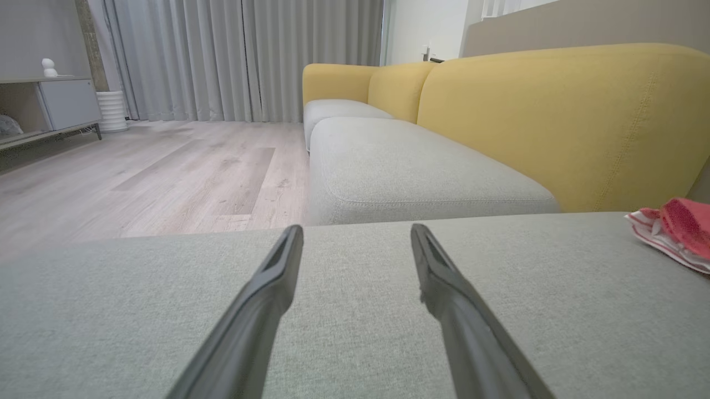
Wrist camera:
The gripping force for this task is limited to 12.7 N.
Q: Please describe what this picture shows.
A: The picture shows two dark gripper fingers above a grey sofa seat in a living room, with yellow backrests, a red and white fabric item to the right, and a cabinet and grey curtains in the background.
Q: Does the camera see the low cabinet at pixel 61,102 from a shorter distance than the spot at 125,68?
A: yes
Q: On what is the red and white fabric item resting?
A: The red and white fabric item is resting on the grey seat cushion of the sofa.
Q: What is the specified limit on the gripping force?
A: 12.7 N
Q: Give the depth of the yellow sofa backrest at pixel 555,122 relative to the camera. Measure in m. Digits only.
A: 0.69
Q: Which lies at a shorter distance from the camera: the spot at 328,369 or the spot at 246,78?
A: spot at 328,369
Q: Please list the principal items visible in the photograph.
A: Sofa, folded fabric, gripper fingers, cabinet, white pot, curtains, wooden floor
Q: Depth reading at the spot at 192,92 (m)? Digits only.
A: 3.08
